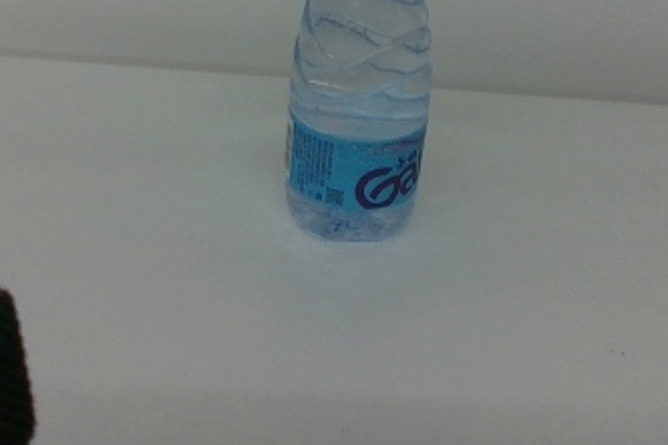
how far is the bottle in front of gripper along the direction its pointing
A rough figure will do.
0.27 m
